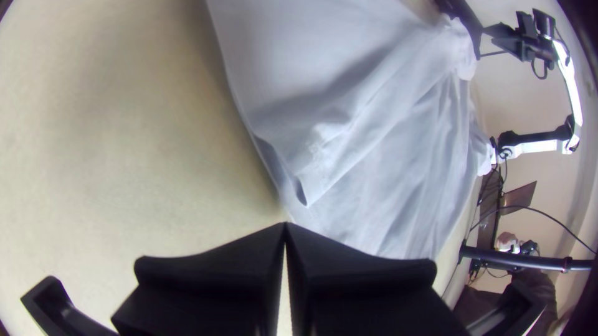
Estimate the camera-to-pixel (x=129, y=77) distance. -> 81mm
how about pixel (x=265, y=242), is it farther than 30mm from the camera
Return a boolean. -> true
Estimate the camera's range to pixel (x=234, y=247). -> 65mm
